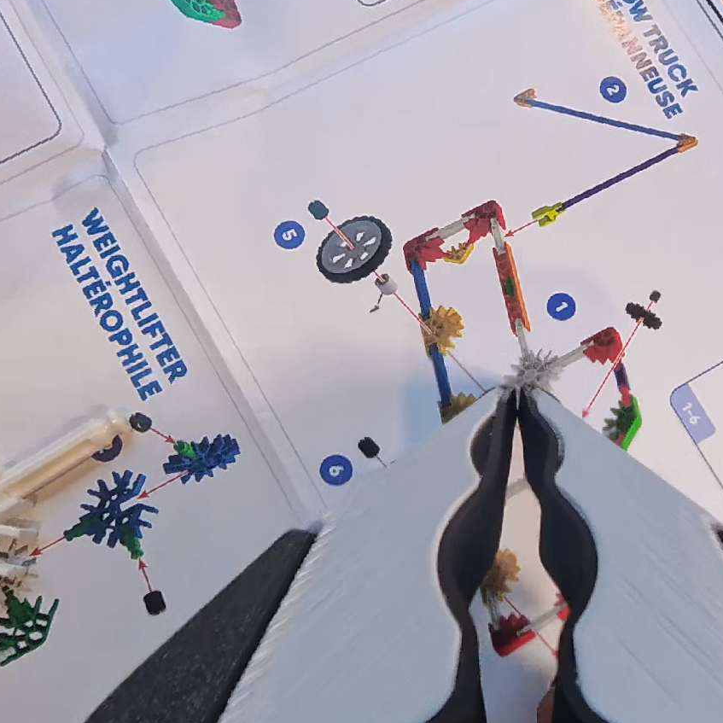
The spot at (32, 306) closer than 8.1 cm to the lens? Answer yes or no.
No.

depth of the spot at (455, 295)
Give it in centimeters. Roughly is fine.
Approx. 16 cm.

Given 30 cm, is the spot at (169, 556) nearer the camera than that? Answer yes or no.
Yes.

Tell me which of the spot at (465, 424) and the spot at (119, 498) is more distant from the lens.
The spot at (119, 498).

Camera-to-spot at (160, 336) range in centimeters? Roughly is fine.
Approx. 17 cm.

